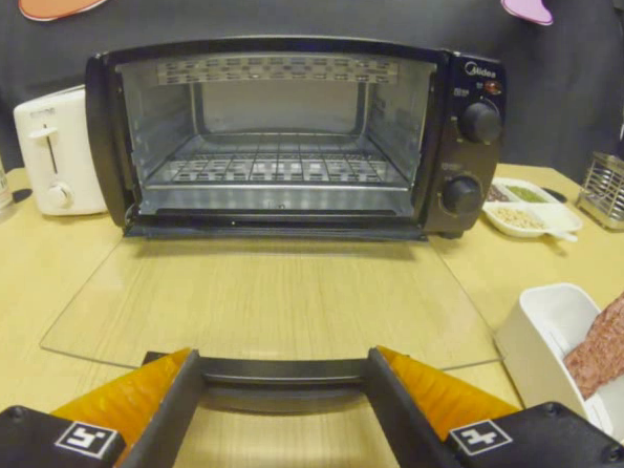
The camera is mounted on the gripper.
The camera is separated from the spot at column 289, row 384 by 5.7 inches.
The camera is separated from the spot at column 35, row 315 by 7.6 inches.
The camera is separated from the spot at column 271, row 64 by 10.9 inches.
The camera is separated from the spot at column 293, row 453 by 5.5 inches.
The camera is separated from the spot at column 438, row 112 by 9.4 inches.
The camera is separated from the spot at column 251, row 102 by 16.7 inches.
